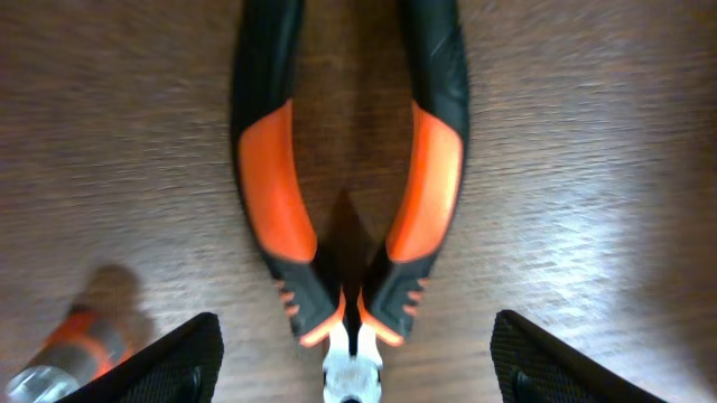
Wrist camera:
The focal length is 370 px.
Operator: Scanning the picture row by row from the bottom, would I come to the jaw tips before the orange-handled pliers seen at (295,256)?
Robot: Yes.
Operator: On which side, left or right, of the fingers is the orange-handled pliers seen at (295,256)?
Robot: Left.
